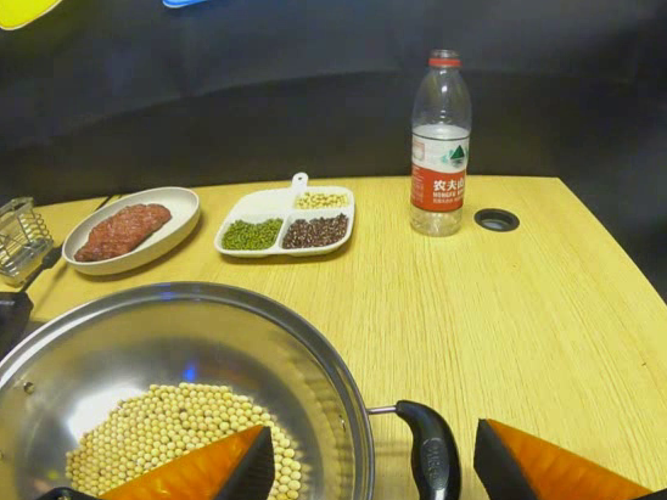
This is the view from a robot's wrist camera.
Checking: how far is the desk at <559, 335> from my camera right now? 10.9 inches.
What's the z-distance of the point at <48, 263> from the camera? 16.4 inches.
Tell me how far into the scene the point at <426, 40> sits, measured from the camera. 17.6 inches.
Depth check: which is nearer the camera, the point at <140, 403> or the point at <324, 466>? The point at <324, 466>.
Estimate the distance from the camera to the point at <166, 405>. 9.9 inches.
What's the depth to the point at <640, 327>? 10.4 inches.
